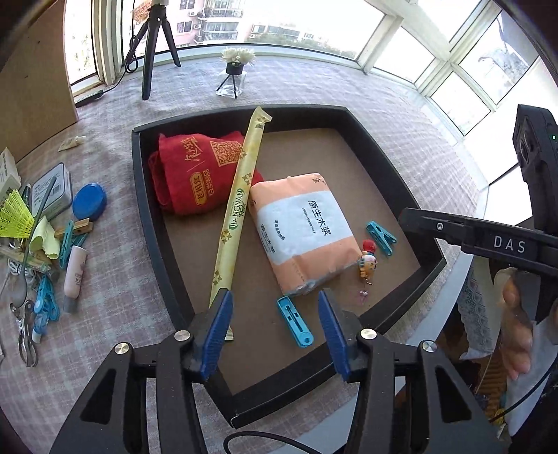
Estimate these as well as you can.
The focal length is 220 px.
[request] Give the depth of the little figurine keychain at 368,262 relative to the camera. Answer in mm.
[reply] The depth is 239 millimetres.
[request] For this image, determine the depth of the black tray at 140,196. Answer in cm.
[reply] Roughly 16.8 centimetres.
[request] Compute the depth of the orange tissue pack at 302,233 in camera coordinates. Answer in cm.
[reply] It's about 19.2 centimetres away.
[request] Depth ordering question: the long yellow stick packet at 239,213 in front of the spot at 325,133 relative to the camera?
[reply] Yep
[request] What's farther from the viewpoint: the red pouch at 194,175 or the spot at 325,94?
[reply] The spot at 325,94 is farther.
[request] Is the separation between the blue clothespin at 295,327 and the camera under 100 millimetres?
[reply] Nope
